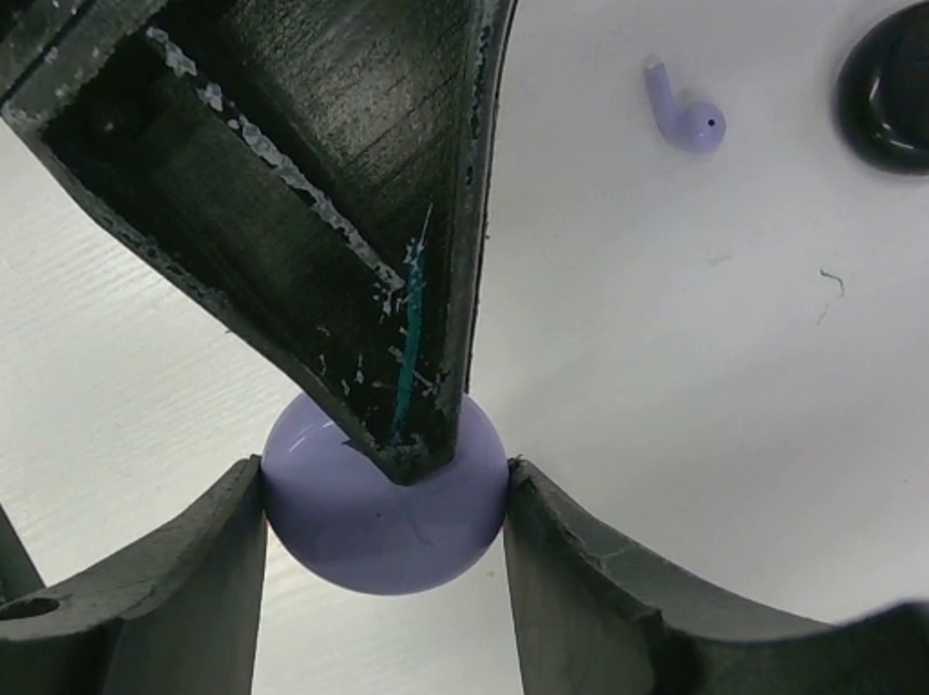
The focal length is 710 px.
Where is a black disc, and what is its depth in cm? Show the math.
Pixel: (908, 87)
Opposite edges: (907, 9), (907, 172)
Span in the image = 172 - 9 = 163 px
Real span ≈ 4.6 cm
Distance = focal length * real span / span in the image = 710 * 4.6 / 163 = 20.0 cm
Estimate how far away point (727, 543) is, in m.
0.246
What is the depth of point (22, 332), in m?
0.260
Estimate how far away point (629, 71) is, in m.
0.227
